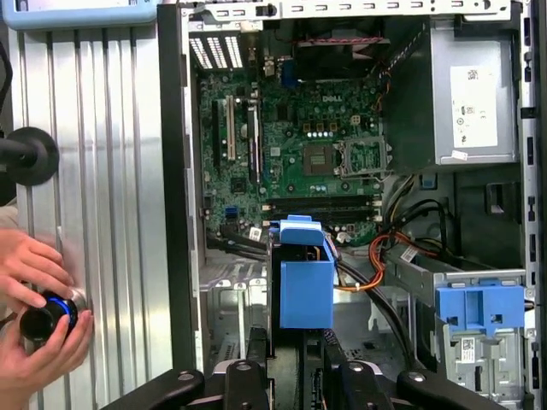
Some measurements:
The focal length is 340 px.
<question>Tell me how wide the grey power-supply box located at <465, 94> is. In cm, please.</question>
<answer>14.9</answer>
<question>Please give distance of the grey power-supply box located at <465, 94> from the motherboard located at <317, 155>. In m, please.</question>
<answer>0.191</answer>
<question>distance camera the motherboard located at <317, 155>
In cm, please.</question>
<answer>46.3</answer>
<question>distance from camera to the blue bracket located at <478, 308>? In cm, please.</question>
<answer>32.1</answer>
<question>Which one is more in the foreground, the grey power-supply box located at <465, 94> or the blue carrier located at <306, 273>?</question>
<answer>blue carrier</answer>
